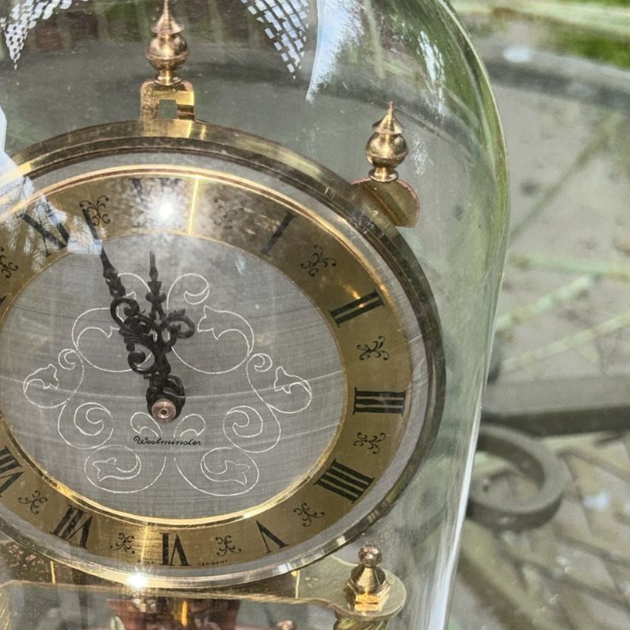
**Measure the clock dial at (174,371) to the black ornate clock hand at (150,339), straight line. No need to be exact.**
About 1 centimetre, straight-line.

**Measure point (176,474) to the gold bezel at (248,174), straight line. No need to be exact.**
About 7 centimetres, straight-line.

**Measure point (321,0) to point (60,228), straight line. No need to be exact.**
About 8 centimetres, straight-line.

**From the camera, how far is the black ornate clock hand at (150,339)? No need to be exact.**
Roughly 45 centimetres.

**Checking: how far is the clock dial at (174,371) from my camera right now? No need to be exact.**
Estimated at 45 centimetres.

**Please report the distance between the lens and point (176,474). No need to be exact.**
Estimated at 47 centimetres.

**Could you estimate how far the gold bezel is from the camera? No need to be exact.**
The depth is 43 centimetres.

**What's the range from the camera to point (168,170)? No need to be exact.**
Approximately 43 centimetres.

